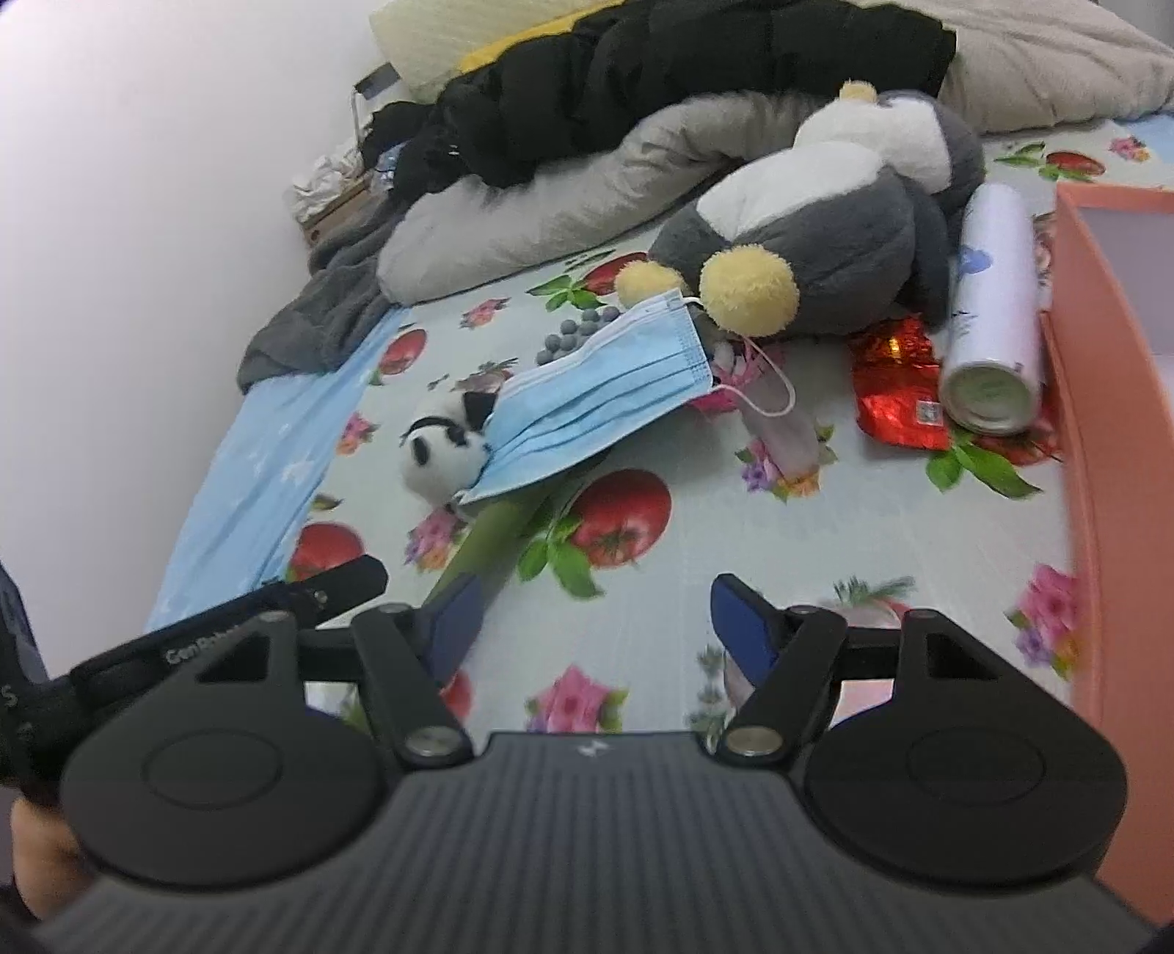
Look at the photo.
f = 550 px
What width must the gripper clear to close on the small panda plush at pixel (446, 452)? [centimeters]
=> That'd be about 6.2 cm.
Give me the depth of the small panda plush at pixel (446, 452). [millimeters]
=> Maybe 358 mm.
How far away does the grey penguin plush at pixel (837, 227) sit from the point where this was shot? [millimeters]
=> Approximately 253 mm.
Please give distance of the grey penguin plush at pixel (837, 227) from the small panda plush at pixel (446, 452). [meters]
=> Approximately 0.280 m.
